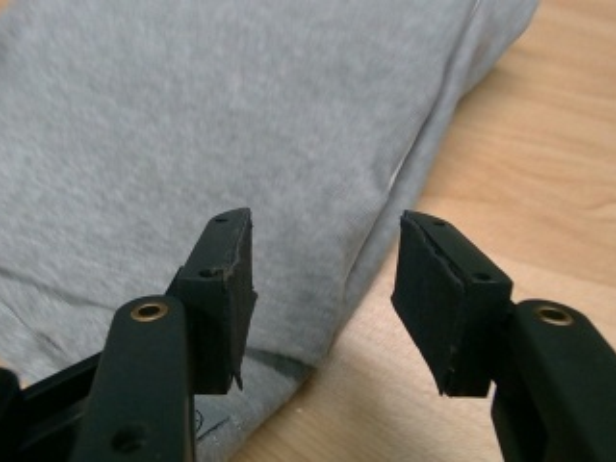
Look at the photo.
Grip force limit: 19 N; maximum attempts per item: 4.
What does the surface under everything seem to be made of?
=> It seems to be made of light-coloured wood or a wood-look material.
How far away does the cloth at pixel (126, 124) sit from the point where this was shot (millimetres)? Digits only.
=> 161
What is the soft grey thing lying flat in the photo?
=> It is a piece of grey cloth, possibly a garment.
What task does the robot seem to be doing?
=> Handling or folding fabric
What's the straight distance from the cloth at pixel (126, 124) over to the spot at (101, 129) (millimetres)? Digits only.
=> 11
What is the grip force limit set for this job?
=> 19 N
